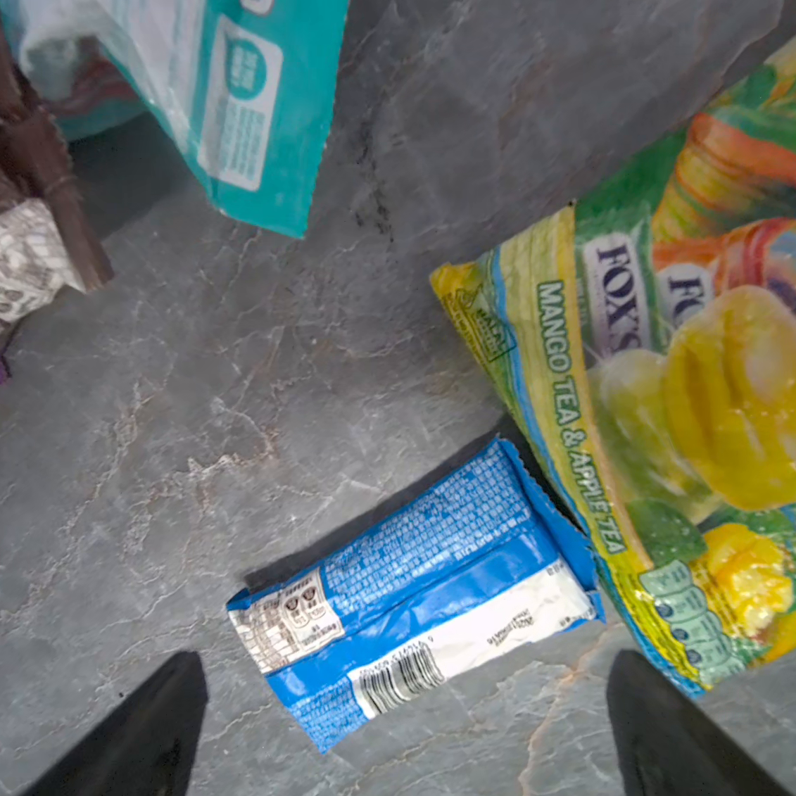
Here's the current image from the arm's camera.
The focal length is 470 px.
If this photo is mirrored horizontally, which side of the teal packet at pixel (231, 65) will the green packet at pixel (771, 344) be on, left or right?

Left

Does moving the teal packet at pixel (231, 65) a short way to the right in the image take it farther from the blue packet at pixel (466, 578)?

No

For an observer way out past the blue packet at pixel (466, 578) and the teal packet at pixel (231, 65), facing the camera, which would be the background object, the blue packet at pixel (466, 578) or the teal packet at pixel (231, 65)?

The teal packet

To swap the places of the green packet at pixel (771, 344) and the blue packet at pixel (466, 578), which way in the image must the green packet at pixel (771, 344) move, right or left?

Left

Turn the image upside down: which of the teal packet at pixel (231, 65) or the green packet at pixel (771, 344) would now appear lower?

The teal packet

